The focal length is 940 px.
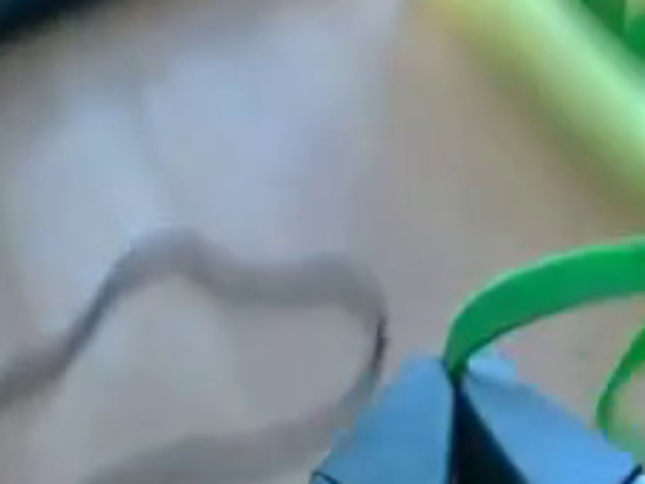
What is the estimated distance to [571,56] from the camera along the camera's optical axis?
0.25 metres

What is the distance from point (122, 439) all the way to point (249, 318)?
5.1cm

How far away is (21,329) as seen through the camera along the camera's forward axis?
30.2cm

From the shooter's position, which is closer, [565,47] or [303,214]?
[565,47]

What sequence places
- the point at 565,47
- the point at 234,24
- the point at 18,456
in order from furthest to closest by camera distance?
the point at 234,24, the point at 18,456, the point at 565,47

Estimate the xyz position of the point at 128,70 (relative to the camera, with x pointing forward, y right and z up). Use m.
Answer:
(0.365, -0.074, 0.066)

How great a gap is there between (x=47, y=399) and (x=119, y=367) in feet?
0.07

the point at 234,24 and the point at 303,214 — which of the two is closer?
the point at 303,214

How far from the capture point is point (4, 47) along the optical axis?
1.277ft

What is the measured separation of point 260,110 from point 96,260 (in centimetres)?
7.9

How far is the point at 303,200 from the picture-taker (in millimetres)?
309

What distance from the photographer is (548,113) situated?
0.30 m

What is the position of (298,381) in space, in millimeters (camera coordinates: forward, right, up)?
(270, -7, -40)

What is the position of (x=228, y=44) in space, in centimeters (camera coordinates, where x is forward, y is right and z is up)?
(36.2, -3.5, 7.6)

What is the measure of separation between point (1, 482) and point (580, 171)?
19.6 cm

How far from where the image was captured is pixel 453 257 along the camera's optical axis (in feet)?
0.93

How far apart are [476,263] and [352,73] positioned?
96 mm

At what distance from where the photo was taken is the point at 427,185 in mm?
302

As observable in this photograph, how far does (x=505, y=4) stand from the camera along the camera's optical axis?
28.2 centimetres

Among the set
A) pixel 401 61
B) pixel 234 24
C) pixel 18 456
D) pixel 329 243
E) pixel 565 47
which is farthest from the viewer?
pixel 234 24

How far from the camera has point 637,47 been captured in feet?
1.01

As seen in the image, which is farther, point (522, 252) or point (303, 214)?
point (303, 214)

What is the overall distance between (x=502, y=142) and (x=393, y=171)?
37 mm
